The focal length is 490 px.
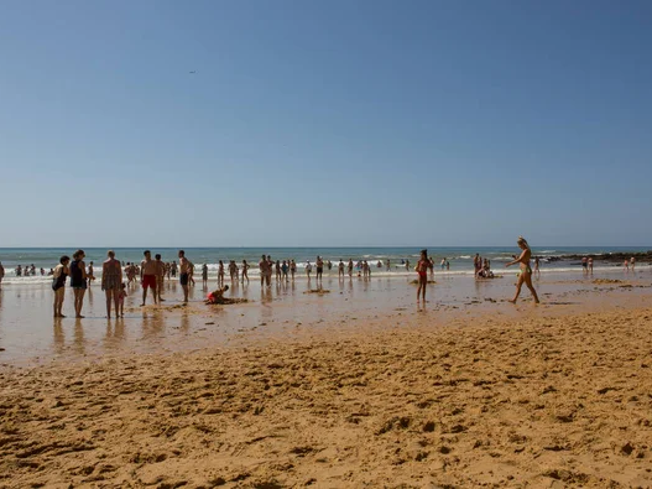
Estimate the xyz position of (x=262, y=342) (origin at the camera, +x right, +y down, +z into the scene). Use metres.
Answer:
(-1.24, 1.92, 9.66)

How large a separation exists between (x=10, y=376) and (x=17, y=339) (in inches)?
157

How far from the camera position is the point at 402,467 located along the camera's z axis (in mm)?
3591

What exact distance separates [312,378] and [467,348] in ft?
9.98

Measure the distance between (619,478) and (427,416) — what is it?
171 cm

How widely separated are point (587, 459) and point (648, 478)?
40 cm

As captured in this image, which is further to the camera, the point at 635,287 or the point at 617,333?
the point at 635,287

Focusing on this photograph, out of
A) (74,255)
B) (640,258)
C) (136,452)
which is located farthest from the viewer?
(640,258)

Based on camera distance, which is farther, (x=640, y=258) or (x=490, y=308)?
(x=640, y=258)

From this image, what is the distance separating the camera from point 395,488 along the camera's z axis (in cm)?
326

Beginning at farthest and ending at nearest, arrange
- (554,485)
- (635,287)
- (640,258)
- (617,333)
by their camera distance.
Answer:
(640,258)
(635,287)
(617,333)
(554,485)

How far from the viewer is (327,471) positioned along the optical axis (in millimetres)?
3587

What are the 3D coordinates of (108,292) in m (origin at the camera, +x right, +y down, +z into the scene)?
(-5.91, 1.32, 13.39)

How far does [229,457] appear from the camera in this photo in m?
3.90

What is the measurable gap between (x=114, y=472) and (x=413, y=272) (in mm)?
38710

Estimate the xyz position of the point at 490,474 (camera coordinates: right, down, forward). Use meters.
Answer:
(1.14, 1.59, 3.40)

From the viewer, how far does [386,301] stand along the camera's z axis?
1818 centimetres

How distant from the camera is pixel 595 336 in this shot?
897cm

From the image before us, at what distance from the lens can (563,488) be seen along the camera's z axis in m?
3.18

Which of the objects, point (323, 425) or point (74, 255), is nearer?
point (323, 425)

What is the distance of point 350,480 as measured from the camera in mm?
3395

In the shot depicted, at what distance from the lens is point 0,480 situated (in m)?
3.64

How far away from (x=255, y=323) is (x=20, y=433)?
26.5 feet
